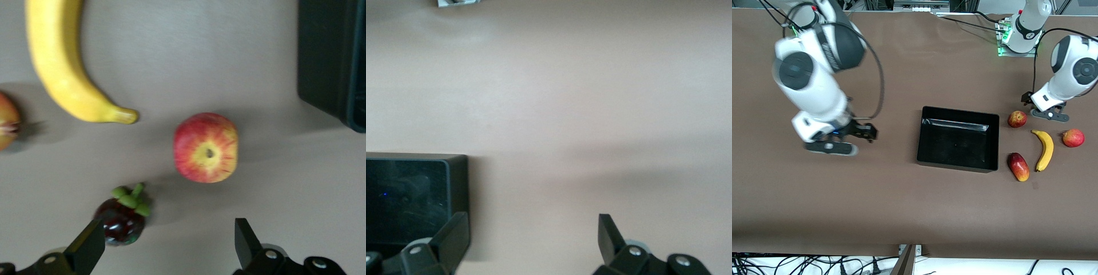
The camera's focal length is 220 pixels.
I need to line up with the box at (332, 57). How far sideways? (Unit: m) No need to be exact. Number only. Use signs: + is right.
0.12

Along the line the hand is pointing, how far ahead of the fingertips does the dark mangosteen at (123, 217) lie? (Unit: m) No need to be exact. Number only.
0.08

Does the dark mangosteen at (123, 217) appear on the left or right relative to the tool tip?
left

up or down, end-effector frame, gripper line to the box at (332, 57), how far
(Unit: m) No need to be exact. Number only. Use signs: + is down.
-0.12

